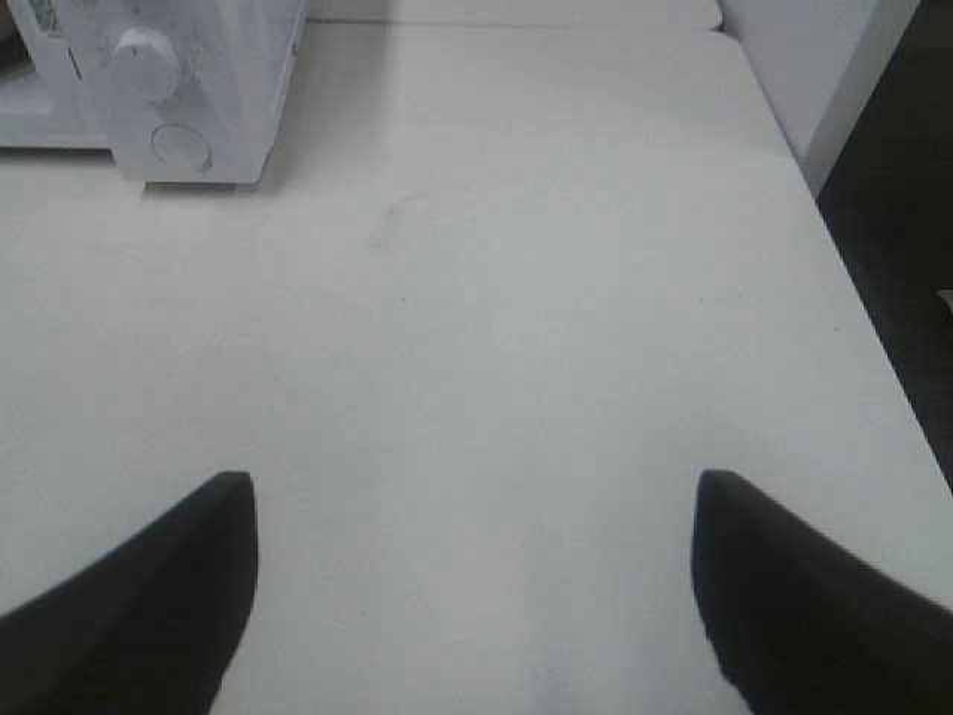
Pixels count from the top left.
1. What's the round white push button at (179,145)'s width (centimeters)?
3.7
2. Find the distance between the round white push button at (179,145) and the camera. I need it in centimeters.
48.6
